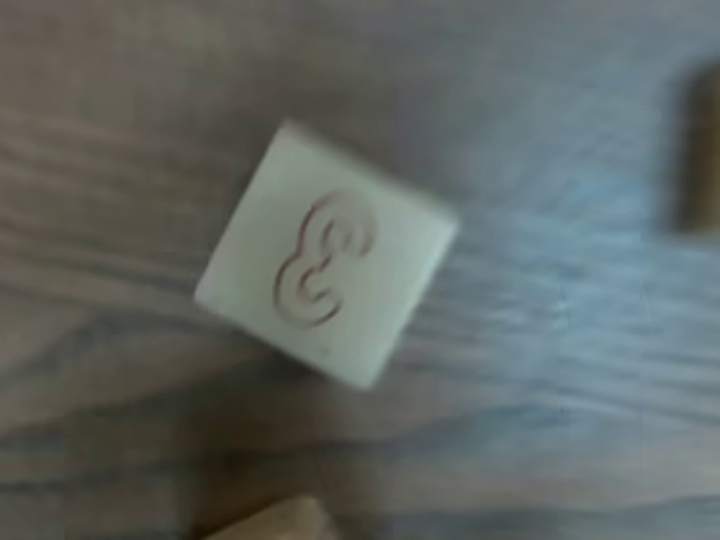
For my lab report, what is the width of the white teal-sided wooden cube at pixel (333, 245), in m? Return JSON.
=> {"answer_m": 0.030}
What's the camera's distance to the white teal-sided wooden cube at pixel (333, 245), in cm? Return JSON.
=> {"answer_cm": 12.5}
